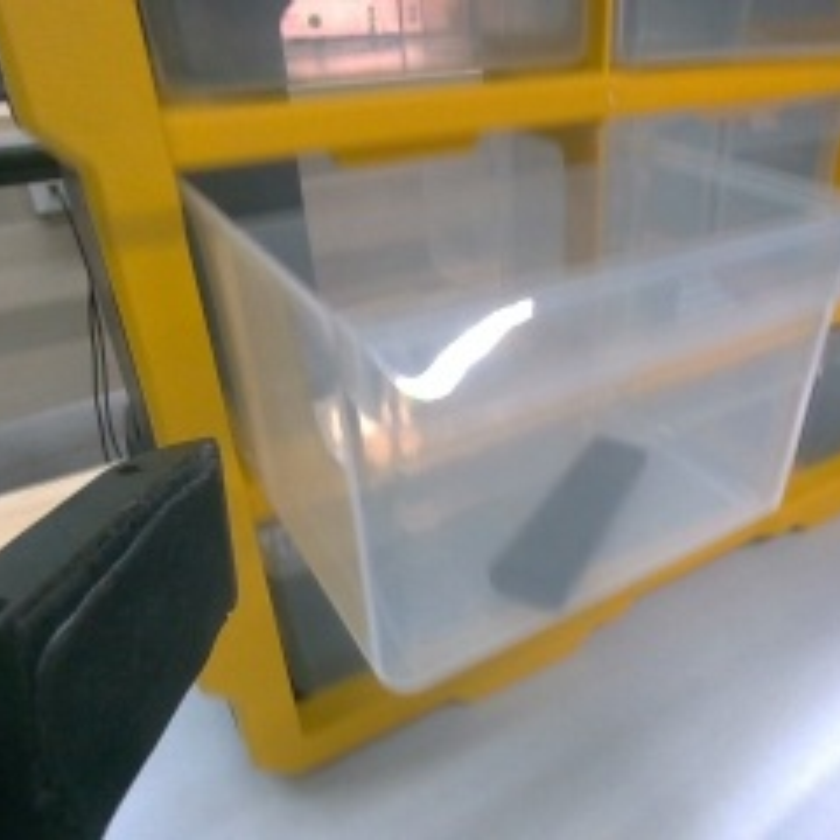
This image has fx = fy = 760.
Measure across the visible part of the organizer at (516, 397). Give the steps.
Physical size ≈ 14.0 cm
Edge pixels: (243, 450), (825, 326)
Size in pixels = √((825 − 243)² + (450 − 326)²) = 595 px
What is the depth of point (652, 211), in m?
0.208
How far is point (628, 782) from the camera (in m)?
0.261
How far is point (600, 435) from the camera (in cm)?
15.8
